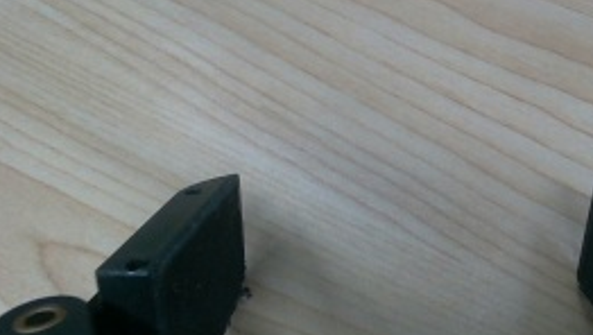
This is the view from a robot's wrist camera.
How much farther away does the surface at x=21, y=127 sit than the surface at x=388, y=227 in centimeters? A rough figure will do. Something like 3 cm.
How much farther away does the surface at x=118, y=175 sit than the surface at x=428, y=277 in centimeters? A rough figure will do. Something like 2 cm.
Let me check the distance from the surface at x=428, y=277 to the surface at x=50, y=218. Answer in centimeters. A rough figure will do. Around 9 cm, point to point.
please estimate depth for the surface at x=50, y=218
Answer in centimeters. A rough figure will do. 12 cm from the camera.
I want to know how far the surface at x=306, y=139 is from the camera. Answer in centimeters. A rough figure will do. About 12 cm from the camera.
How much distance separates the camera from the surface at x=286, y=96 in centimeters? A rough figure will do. 13 cm or so.
